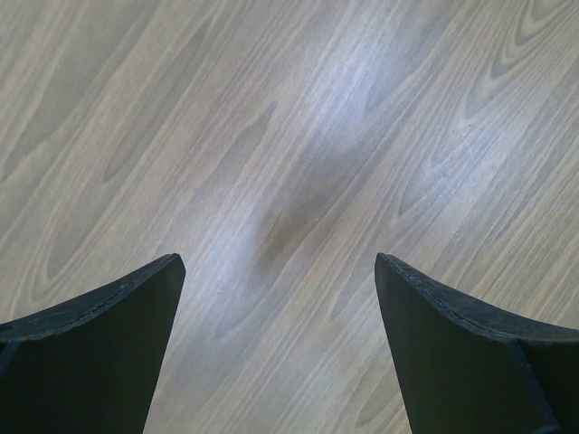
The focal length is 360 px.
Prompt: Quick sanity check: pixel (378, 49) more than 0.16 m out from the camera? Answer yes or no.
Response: Yes.

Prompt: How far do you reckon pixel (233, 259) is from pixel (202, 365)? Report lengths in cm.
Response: 9.3 cm.

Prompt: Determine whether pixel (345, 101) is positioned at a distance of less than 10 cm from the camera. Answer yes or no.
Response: No.

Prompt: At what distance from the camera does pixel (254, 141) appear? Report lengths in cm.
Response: 27.9 cm.

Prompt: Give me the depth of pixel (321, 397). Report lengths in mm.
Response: 286 mm.

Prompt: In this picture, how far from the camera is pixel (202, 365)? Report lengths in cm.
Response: 29.0 cm.

